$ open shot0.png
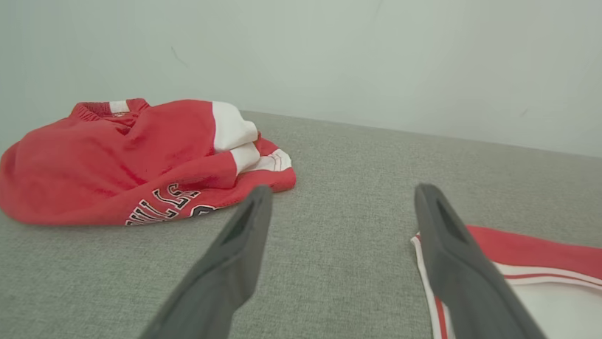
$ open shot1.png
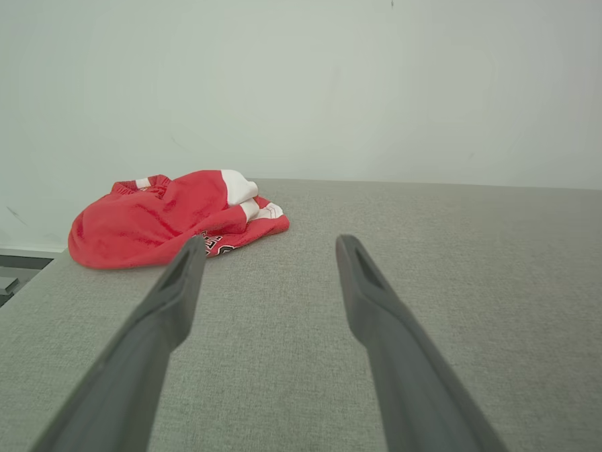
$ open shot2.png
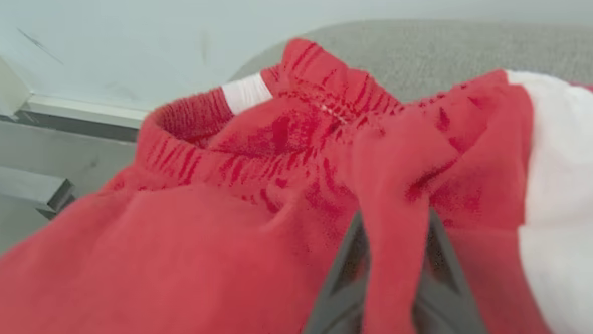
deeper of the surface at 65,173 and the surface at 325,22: surface at 65,173
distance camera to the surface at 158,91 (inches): 23.1
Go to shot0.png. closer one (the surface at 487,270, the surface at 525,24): surface at 487,270
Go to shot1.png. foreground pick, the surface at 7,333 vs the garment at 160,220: surface at 7,333
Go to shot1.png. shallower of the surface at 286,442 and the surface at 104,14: surface at 286,442
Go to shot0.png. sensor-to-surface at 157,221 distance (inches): 10.5
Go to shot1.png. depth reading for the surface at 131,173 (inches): 26.6
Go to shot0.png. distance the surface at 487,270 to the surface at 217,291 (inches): 2.3
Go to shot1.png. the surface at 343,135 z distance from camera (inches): 25.0
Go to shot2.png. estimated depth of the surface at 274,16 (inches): 17.4
